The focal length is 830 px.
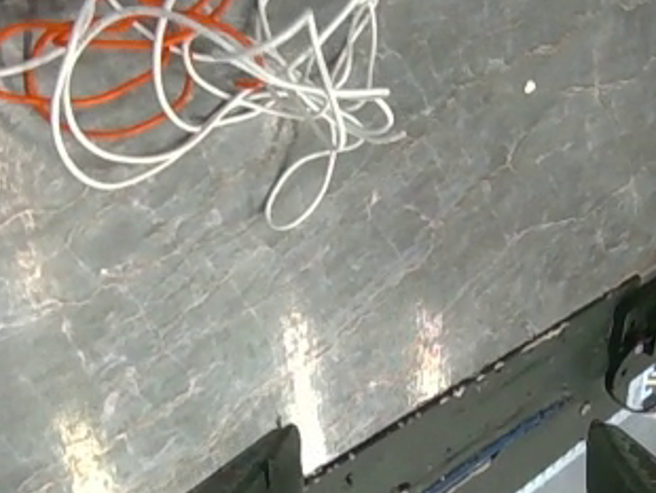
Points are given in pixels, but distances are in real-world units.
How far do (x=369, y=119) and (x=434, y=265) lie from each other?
87 mm

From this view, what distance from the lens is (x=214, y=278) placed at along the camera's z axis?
30.2 cm

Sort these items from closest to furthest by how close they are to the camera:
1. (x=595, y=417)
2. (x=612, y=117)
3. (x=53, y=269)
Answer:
(x=53, y=269) < (x=612, y=117) < (x=595, y=417)

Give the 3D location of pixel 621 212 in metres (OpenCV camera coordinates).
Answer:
(0.173, -0.021, 0.477)

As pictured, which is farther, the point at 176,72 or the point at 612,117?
the point at 612,117

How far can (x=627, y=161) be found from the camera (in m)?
0.459

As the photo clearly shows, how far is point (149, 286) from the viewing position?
0.938ft

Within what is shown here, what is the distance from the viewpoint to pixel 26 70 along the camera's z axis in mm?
237

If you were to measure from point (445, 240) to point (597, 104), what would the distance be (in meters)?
0.118

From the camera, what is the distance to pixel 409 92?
33.1 centimetres

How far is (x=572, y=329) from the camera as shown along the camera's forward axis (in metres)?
0.486

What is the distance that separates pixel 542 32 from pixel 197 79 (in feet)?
0.580

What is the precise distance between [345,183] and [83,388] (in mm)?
120

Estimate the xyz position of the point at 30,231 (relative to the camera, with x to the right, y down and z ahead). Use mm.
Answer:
(-84, -3, 254)

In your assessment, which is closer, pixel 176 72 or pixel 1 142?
pixel 1 142

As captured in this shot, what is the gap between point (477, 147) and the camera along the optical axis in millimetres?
369

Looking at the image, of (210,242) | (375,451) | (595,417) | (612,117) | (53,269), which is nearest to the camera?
(53,269)

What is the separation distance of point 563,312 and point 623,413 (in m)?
0.156

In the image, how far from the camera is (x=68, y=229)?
0.261m

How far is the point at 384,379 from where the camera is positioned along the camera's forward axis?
38.6 cm

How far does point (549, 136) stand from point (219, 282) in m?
0.189

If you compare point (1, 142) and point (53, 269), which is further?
point (53, 269)

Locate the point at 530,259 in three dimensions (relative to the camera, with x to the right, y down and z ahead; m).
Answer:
(0.107, 0.007, 0.430)
